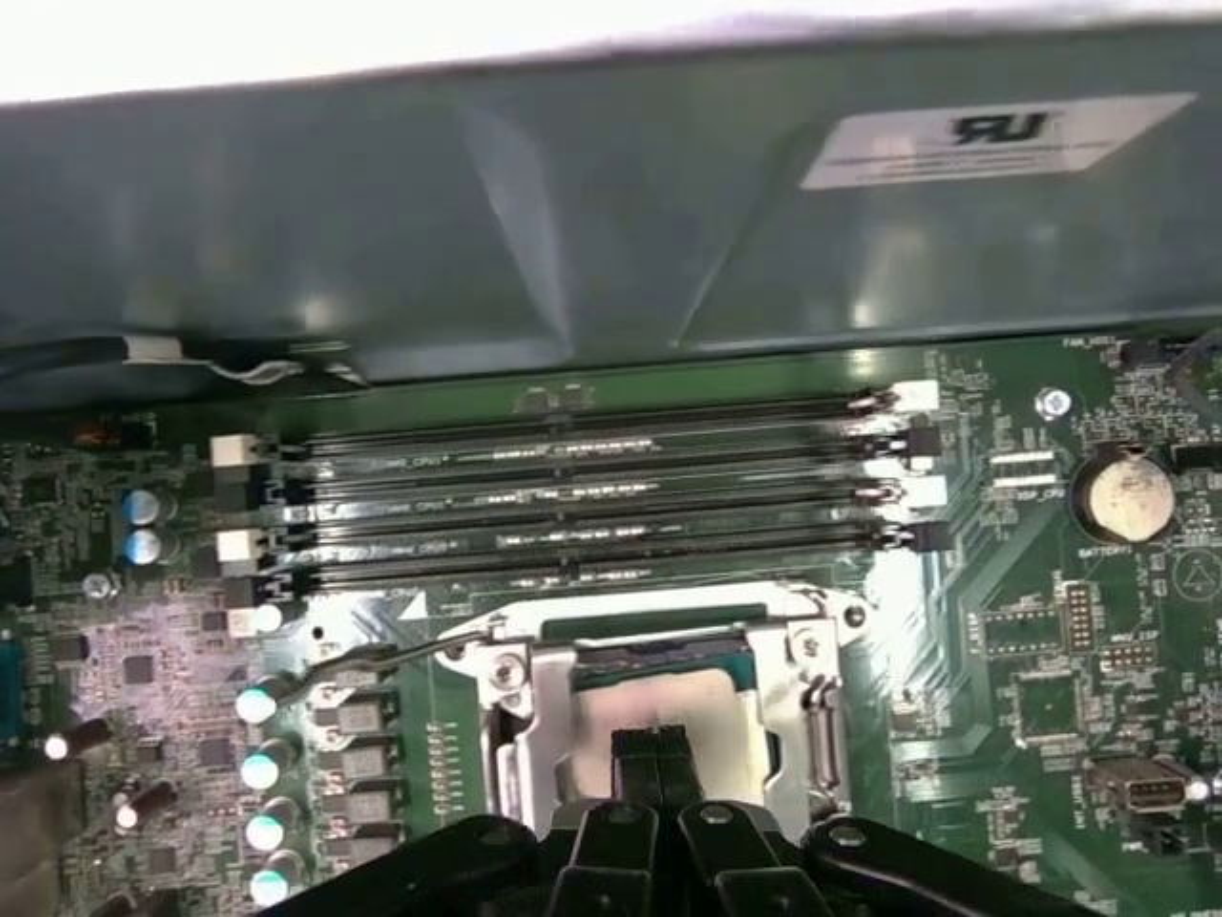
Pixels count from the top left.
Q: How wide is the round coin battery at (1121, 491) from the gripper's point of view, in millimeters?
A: approximately 23 mm
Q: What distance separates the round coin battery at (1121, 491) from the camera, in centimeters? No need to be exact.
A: approximately 17 cm
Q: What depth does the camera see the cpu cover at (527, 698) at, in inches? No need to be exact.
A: approximately 7 in
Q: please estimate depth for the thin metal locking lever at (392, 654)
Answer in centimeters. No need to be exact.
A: approximately 18 cm
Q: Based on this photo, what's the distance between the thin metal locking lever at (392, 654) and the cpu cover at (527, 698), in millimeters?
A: approximately 33 mm
